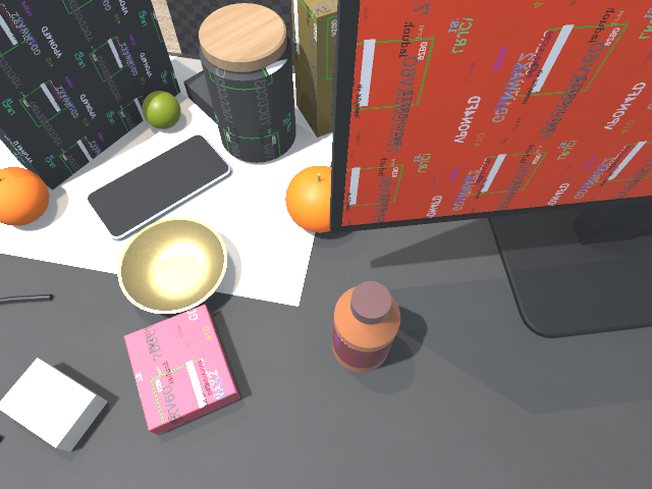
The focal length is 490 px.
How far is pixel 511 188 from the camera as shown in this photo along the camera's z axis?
37.5 centimetres

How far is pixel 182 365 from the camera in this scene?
424 millimetres

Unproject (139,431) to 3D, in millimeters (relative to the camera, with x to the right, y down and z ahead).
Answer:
(-161, 161, 423)

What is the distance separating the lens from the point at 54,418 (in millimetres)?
399

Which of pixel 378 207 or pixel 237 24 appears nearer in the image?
pixel 378 207

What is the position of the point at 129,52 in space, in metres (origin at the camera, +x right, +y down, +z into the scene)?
(-0.207, -0.203, 0.519)

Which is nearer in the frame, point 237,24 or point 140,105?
point 237,24

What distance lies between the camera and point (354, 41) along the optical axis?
239mm

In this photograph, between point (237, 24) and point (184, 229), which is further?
point (184, 229)

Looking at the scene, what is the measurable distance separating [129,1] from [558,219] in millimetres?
491

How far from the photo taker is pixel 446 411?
435mm

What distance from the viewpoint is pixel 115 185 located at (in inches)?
21.05

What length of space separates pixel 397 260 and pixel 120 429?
0.986 ft

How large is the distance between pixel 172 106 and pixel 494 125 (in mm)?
384

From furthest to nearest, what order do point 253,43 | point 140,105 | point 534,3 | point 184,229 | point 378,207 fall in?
1. point 140,105
2. point 184,229
3. point 253,43
4. point 378,207
5. point 534,3

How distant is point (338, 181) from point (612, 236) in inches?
12.82

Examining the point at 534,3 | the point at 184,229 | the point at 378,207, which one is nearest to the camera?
the point at 534,3

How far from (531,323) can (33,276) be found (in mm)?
490

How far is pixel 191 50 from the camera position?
1.09m

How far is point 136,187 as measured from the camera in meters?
0.53

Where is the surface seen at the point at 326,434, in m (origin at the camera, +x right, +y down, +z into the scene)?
(0.000, 0.164, 0.424)

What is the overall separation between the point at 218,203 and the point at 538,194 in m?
0.32

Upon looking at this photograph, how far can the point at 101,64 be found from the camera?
499 mm
